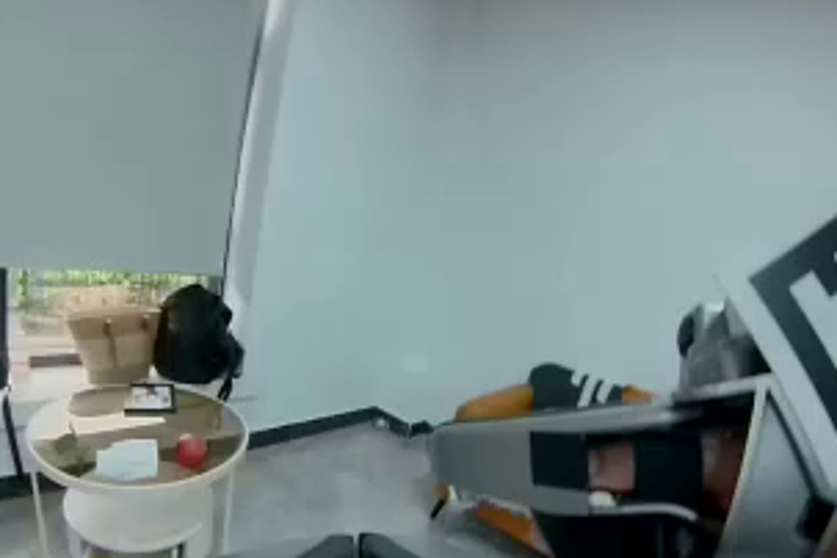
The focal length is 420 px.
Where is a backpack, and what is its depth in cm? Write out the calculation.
Location: (194, 346)
Edge pixels: (161, 323), (241, 354)
Apparent size = sqrt((241 - 161)^2 + (354 - 323)^2) = 86 px
Real size ≈ 35.4 cm
Depth = focal length * real size / apparent size = 420 * 35.4 / 86 = 172.9 cm
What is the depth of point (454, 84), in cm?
233.0
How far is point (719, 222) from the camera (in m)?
1.506
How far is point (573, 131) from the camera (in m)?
1.912
